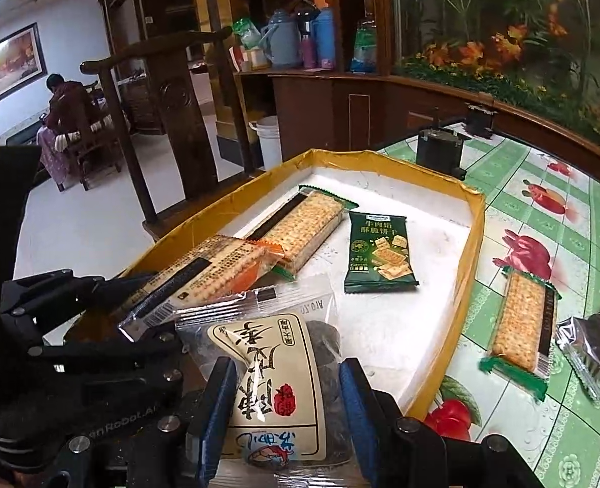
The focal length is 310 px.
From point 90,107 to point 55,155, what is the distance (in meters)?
0.604

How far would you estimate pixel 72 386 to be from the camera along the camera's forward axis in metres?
0.076

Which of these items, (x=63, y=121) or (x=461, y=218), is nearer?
(x=461, y=218)

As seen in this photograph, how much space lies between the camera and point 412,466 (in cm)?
5.3

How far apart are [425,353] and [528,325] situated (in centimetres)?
7.9

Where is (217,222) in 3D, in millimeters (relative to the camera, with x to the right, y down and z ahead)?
(-67, -18, 245)

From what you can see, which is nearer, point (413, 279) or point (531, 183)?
point (413, 279)

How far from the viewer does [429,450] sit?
5.8cm

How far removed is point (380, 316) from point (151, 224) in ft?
2.588

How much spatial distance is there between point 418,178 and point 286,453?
0.837 feet

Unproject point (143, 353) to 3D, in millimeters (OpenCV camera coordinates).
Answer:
(-65, 44, 111)

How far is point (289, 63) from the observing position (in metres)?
1.523

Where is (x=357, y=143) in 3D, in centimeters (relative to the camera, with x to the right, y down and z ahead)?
(29.5, -52.3, 152.0)

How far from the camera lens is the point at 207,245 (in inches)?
8.33

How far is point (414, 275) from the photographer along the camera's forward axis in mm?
213

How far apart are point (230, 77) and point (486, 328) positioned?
950 mm

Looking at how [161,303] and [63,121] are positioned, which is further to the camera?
[63,121]

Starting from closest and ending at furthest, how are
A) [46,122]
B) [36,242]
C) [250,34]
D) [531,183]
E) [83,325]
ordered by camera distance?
[83,325] → [531,183] → [250,34] → [36,242] → [46,122]

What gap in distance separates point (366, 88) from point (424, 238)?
133.8 centimetres

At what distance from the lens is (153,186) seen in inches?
86.87

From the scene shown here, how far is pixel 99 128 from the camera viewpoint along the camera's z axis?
7.796ft

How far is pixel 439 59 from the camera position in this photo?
43.17 inches

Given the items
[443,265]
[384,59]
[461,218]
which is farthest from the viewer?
[384,59]
